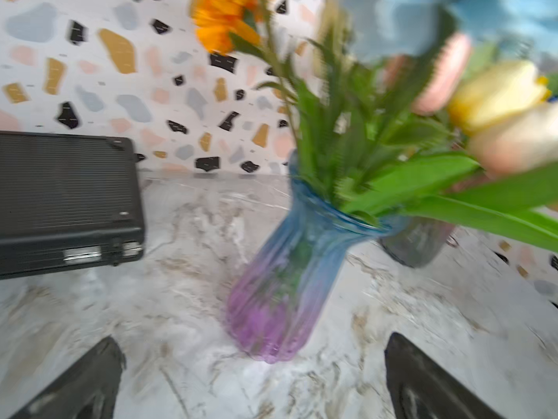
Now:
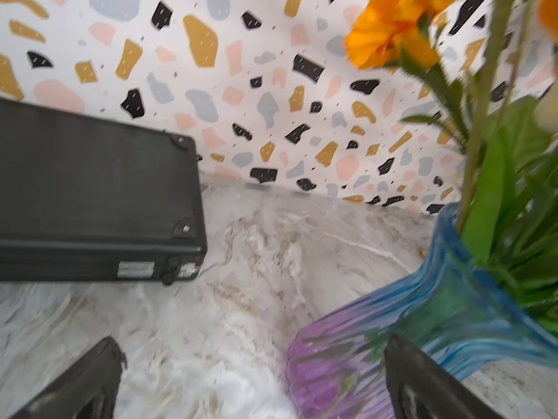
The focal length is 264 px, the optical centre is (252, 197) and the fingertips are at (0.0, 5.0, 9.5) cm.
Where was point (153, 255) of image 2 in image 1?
[96, 239]
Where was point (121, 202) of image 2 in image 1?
[63, 200]
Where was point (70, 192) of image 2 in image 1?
[14, 198]
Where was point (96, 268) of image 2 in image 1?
[45, 258]
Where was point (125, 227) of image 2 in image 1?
[68, 219]
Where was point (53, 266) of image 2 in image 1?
[6, 261]
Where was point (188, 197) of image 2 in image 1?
[126, 187]
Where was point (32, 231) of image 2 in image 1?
out of view
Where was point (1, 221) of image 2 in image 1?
out of view
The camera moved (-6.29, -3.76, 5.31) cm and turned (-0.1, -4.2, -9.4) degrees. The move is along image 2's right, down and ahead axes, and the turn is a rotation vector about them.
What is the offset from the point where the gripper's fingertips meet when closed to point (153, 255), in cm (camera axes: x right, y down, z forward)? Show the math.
In image 1: (96, 239)
Lens distortion: small
Corrected for the turn = (96, 239) rotated by (0.1, 4.2, 9.4) degrees = (117, 213)
Shift in y = 213 - 255 = -42 px
Pixels from centre = 213 - 197 = 16 px
Depth = (focal length × move down - pixels from centre × move ahead) / shift = (264 × (-3.76) - 16 × 5.31) / (-42) = (-992.64 - 84.96) / (-42) = -1077.6 / (-42) = 25.7 cm
Right of the camera ≈ -9.6 cm
Down from the camera ≈ 5.3 cm
From the fingertips = (right, down, depth) - fingertips = (-9.6, 5.3, 25.7) - (0.0, 5.0, 9.5) = (-9.6, 0.3, 16.2) cm
Is that point where the fingertips would close? no
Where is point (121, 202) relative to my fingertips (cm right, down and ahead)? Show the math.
In image 1: (63, 200)
Lens distortion: small
Corrected for the turn = (63, 200) rotated by (0.1, 4.2, 9.4) degrees = (93, 171)
Shift in y = 171 - 202 = -31 px
Pixels from centre = 171 - 197 = -26 px
Depth = (focal length × move down - pixels from centre × move ahead) / shift = (264 × (-3.76) - (-26) × 5.31) / (-31) = (-992.64 - (-138.06)) / (-31) = -854.58 / (-31) = 27.6 cm
Right of the camera = (x - centre x) × depth / focal length = (121 - 252) × 27.6 / 264 = -13.7 cm
Down from the camera = (y - centre y) × depth / focal length = (202 - 197) × 27.6 / 264 = 0.5 cm
From the fingertips = (right, down, depth) - fingertips = (-13.7, 0.5, 27.6) - (0.0, 5.0, 9.5) = (-13.7, -4.5, 18.1) cm
Is that point where the fingertips would close? no
